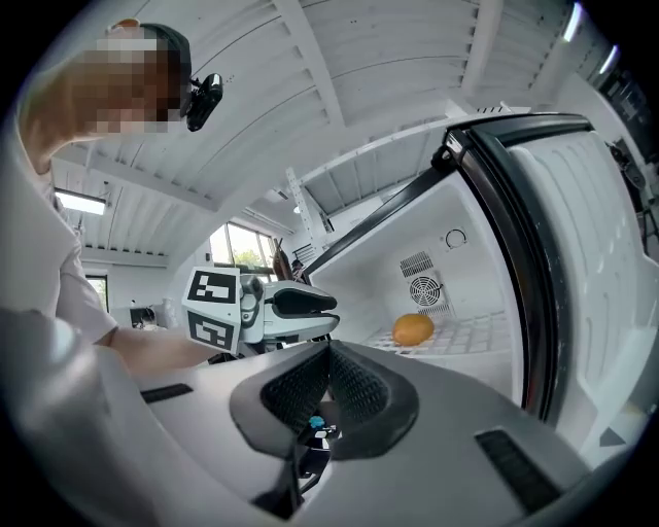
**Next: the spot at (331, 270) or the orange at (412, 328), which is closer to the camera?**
orange at (412, 328)

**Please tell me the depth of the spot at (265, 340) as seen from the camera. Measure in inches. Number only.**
6.6

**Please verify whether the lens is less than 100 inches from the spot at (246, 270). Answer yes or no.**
No.

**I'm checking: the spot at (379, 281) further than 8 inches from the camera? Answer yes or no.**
Yes.

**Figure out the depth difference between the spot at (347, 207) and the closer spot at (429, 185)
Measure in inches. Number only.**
48.2

